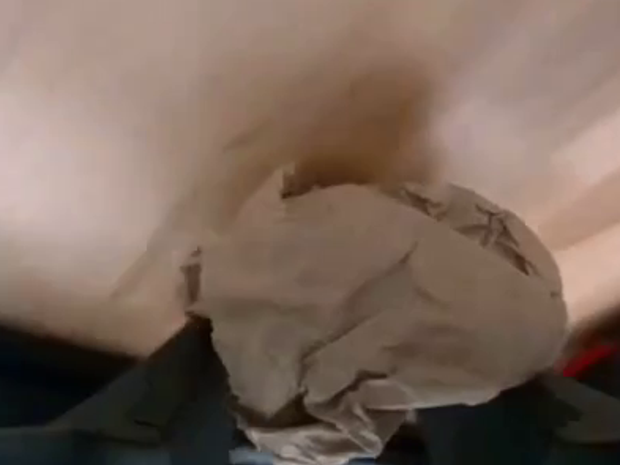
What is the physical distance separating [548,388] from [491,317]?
0.039 ft

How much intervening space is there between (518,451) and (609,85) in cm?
6.9

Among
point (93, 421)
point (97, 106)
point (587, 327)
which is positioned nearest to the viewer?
point (93, 421)

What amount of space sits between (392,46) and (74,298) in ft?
0.271

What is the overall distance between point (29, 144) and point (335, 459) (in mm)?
71

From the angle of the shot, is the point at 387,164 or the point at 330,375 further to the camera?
the point at 387,164

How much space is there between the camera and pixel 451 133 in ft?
0.317

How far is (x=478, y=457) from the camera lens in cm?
7.3

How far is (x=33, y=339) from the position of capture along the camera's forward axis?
11.2cm

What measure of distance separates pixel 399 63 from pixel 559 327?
0.046 m

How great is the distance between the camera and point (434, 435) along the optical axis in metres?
0.087

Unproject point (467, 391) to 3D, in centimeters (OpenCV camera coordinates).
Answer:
(2.1, 2.1, 6.9)

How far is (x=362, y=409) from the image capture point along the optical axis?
7.3cm

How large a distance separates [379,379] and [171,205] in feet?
0.164

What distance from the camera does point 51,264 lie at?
0.100m

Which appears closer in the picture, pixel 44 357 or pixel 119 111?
pixel 119 111

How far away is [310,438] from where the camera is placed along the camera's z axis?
0.079 meters

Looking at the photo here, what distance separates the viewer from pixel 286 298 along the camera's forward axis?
0.235 ft

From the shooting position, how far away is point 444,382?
6.9cm

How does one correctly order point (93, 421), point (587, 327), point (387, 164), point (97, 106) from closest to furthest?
point (93, 421) → point (97, 106) → point (387, 164) → point (587, 327)

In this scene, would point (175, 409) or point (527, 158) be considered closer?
point (175, 409)

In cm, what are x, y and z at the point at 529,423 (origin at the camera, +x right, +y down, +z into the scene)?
(2.6, 2.3, 6.2)

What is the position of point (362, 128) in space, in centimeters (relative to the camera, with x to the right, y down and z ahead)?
(0.9, -1.8, 9.1)
